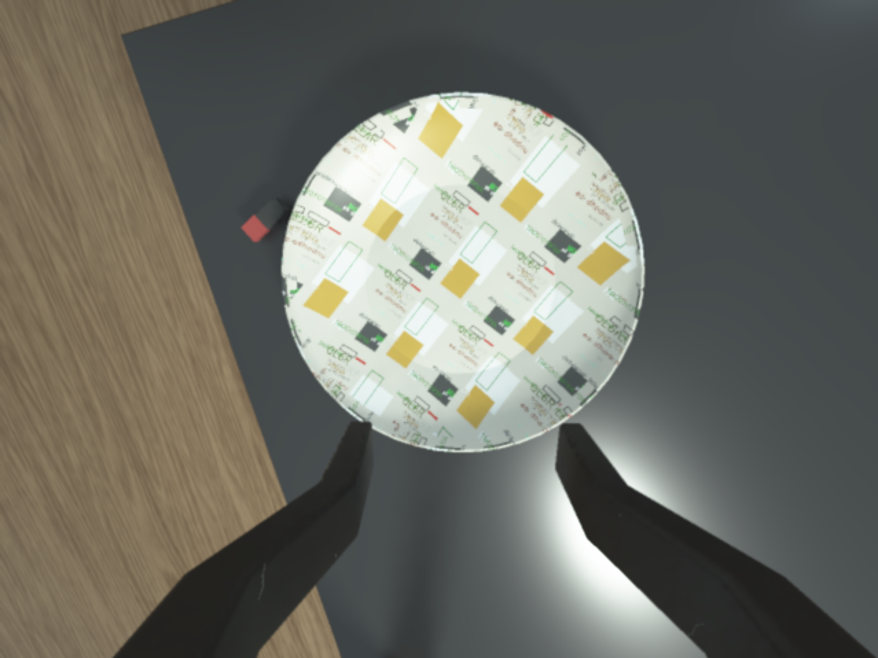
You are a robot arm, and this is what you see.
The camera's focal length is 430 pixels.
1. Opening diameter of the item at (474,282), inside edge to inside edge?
About 10.8 inches
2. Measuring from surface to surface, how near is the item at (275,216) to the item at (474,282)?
About 1.1 inches
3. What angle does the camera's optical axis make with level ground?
About 74°
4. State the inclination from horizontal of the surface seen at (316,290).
About 31°
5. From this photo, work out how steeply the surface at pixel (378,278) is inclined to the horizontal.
About 0°
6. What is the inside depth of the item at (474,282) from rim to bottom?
About 1.4 inches
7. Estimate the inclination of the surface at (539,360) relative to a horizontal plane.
About 23°
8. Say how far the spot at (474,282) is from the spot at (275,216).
About 6.8 inches
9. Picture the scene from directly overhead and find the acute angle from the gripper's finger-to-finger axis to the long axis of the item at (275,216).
About 41°
